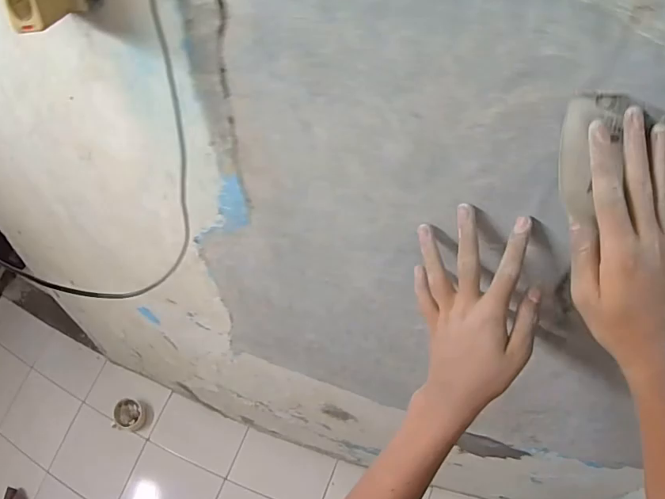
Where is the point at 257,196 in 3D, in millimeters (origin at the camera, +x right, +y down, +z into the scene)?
(-79, -54, 502)

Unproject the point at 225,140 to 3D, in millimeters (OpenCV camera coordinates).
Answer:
(-103, -102, 448)

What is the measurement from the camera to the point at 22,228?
0.935m

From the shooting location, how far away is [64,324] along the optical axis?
5.377 feet

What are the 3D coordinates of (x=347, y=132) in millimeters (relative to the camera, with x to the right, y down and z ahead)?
(11, -95, 391)

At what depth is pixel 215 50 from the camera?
0.368 meters

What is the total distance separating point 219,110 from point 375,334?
361 millimetres

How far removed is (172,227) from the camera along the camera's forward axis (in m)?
0.621

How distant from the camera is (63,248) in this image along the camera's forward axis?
909 mm

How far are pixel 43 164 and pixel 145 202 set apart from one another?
0.744 feet

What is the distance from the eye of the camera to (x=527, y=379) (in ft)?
2.082

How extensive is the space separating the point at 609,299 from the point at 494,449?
2.316 ft

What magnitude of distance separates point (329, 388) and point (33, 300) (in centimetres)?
145.4

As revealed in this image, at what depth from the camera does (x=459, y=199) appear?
1.314ft

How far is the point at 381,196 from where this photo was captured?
17.24 inches

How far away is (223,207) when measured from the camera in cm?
53.4

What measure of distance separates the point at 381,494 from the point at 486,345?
154 millimetres
